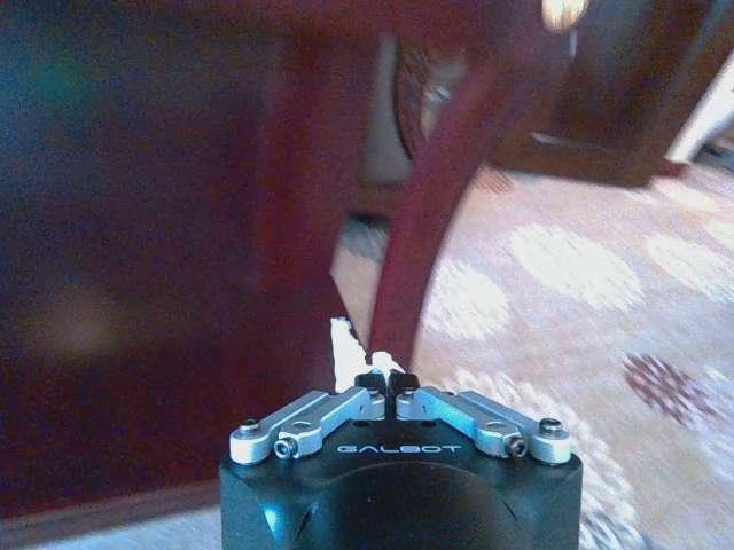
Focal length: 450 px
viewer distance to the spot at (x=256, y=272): 0.80 m
